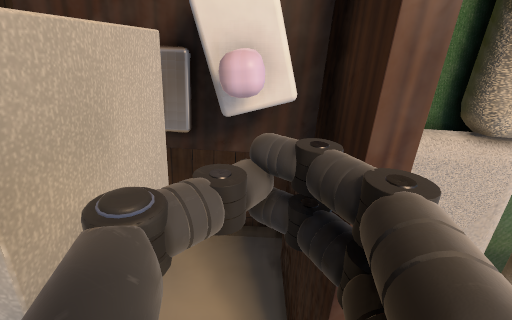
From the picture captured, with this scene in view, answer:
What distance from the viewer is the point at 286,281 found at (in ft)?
3.386

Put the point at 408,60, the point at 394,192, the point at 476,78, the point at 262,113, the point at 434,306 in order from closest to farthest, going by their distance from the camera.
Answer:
the point at 434,306 < the point at 394,192 < the point at 408,60 < the point at 262,113 < the point at 476,78

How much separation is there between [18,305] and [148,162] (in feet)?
0.528

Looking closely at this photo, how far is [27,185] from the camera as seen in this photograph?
0.127m

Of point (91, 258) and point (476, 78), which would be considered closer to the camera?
point (91, 258)

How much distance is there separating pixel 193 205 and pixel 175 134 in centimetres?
49.8

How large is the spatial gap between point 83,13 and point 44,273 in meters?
0.512

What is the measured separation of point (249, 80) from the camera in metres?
0.285

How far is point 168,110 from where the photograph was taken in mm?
536

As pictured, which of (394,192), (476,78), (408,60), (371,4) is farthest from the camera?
(476,78)

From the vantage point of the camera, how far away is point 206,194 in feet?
0.361

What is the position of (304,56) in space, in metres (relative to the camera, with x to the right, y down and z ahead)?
(0.090, -0.192, 0.518)

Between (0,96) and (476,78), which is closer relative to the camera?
(0,96)

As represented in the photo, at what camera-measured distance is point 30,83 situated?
12.5 centimetres

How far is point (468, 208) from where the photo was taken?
0.677 m

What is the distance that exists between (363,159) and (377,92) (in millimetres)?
93

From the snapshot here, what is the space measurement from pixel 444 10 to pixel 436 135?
401 mm

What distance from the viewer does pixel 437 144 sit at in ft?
2.078

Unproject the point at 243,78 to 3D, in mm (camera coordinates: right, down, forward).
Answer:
(-13, -82, 283)

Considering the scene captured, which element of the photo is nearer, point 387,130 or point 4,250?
point 4,250

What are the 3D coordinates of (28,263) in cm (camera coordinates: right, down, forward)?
(-10.6, 4.8, 13.0)

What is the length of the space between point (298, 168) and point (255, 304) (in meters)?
1.035

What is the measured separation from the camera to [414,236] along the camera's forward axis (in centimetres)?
6.5
